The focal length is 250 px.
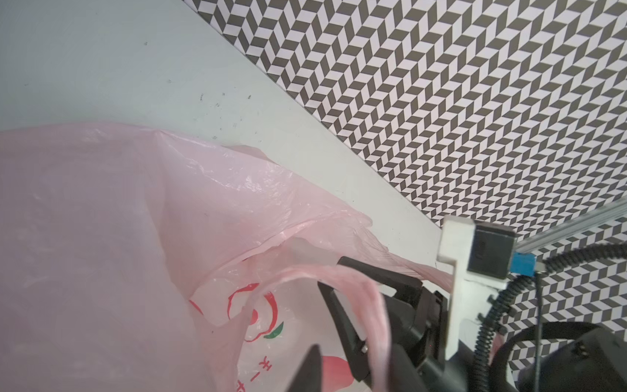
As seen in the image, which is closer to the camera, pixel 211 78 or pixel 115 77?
pixel 115 77

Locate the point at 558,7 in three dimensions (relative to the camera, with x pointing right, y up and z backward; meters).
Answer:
(0.423, 0.308, -0.397)

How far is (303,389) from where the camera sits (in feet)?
0.21

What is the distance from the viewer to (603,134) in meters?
0.49

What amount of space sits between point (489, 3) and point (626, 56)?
0.28 metres

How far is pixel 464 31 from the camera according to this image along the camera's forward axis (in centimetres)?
45.4

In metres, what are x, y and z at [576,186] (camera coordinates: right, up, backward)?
(0.721, 0.030, -0.589)

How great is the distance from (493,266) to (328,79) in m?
0.51

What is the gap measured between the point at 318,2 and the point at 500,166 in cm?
56.2

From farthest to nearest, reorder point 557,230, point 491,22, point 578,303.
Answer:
point 557,230
point 578,303
point 491,22

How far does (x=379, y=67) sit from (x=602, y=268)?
79.1cm

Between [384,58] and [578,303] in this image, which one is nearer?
[384,58]

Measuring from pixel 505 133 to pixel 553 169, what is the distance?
182 millimetres

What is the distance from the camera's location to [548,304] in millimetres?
632

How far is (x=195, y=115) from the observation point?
0.39 m

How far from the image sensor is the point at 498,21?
1.417 feet

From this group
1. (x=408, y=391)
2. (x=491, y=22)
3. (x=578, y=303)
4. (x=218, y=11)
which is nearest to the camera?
(x=408, y=391)

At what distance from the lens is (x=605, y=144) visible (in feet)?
1.66

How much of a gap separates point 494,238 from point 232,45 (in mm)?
546

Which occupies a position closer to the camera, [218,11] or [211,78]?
[211,78]

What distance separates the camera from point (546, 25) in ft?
1.37

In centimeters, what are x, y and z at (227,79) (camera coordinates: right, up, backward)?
(-14.3, 18.6, -47.0)

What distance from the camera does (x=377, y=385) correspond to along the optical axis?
0.245 feet
